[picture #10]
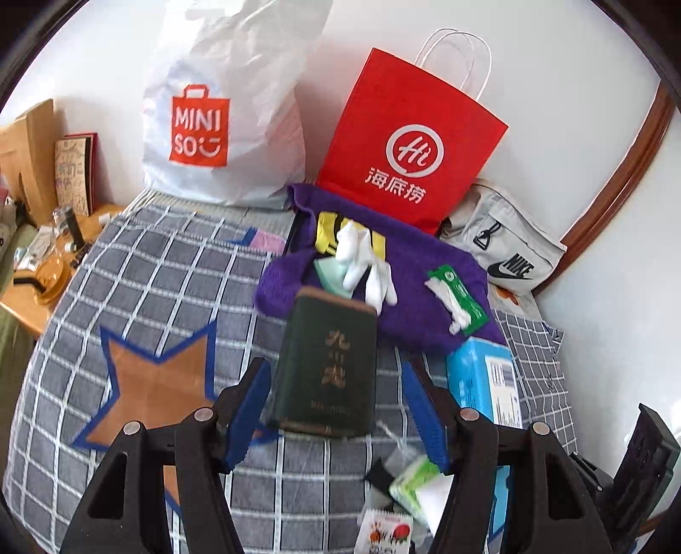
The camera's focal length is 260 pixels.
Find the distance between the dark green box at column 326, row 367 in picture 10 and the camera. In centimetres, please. Depth: 19.7 cm.
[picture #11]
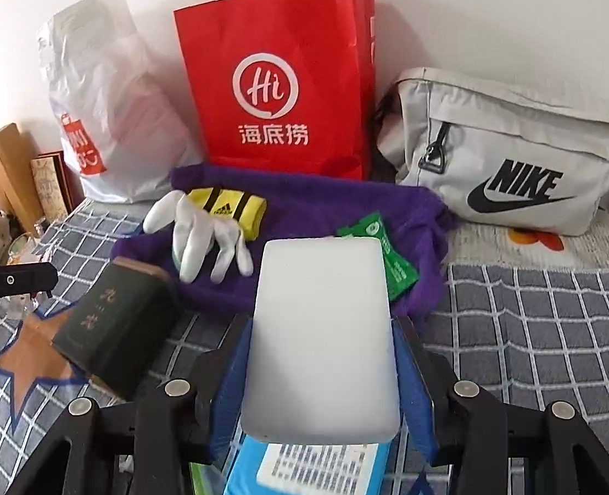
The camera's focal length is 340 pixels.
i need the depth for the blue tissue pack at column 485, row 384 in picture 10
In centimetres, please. 25.0 cm, roughly.
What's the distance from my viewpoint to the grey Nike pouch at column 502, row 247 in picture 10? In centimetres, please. Roughly 42.8 cm.
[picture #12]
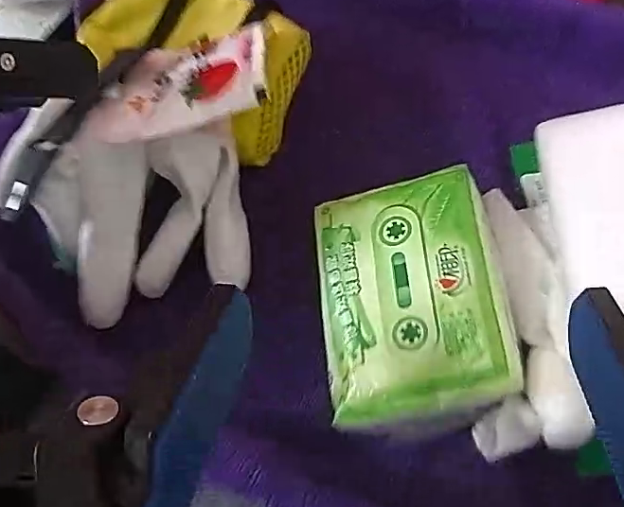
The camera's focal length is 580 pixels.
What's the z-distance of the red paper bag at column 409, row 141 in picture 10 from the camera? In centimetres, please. It's about 31.0 cm away.
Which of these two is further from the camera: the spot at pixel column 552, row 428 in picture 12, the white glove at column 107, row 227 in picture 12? The white glove at column 107, row 227 in picture 12, it's more distant.
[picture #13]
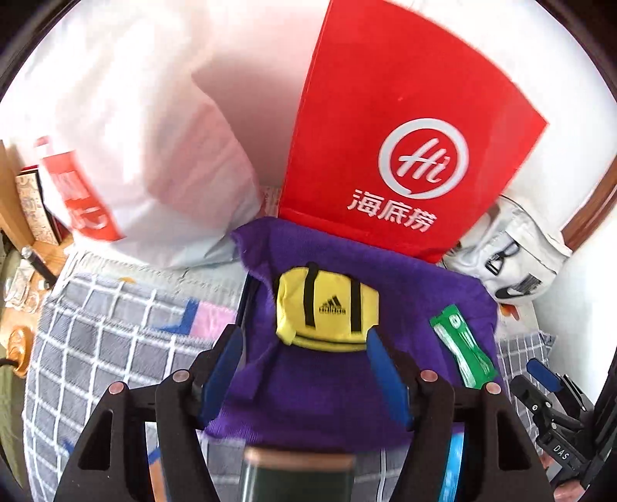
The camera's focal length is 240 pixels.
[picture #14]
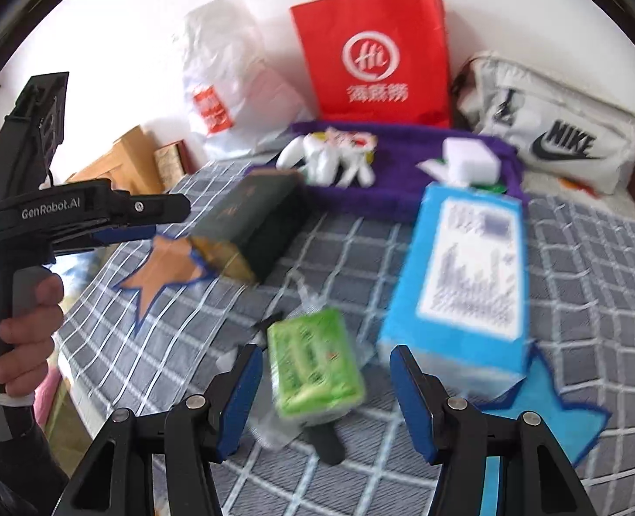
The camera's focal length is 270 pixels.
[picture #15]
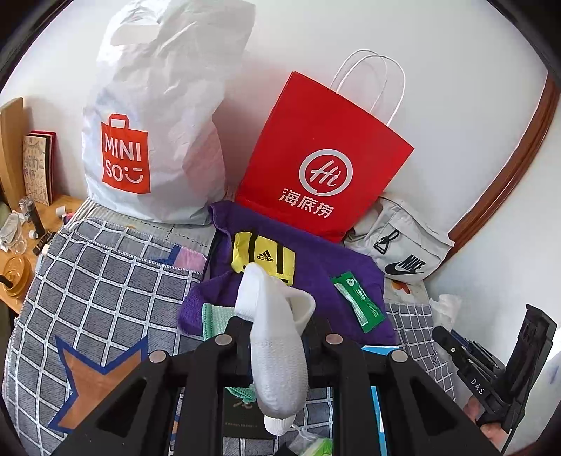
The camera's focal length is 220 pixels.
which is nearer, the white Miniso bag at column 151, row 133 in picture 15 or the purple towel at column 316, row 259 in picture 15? Looks like the white Miniso bag.
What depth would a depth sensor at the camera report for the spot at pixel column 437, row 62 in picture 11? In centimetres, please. Roughly 40.1 cm from the viewpoint.
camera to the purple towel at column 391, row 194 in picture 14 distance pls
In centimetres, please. It's roughly 25.8 cm from the lens.
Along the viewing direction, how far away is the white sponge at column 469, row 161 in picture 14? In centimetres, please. 25.3 cm.
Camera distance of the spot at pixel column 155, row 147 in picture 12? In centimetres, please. That's 19.9 cm.
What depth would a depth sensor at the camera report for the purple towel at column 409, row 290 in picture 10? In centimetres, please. 36.8 cm from the camera.
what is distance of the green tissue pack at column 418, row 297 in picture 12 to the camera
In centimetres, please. Approximately 16.4 cm.
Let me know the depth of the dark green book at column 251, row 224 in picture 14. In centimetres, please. Depth: 23.6 cm.
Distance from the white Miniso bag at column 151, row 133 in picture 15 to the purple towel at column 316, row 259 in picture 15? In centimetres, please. About 34.4 cm, straight-line.
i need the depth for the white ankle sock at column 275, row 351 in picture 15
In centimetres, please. The camera is 6.5 cm from the white ankle sock at column 275, row 351 in picture 15.
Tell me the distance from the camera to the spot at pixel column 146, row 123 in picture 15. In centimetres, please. Around 16.5 cm.
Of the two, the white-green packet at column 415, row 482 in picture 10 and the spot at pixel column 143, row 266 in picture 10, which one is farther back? I think the spot at pixel column 143, row 266 in picture 10.
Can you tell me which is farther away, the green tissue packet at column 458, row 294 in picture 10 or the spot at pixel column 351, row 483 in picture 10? The green tissue packet at column 458, row 294 in picture 10, by depth.
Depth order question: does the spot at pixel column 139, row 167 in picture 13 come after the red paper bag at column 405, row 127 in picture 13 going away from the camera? Nope
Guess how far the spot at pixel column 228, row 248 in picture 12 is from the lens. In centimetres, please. Around 20.4 cm.
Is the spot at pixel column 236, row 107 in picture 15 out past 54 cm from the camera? Nope
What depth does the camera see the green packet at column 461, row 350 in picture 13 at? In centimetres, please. I'd say 24.5 cm.
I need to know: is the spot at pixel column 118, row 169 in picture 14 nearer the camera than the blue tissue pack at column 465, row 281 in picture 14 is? Nope
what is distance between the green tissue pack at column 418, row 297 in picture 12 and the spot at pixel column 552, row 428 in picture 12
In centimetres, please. Around 5.4 cm.
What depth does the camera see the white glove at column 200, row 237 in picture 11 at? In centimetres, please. Depth: 33.8 cm.
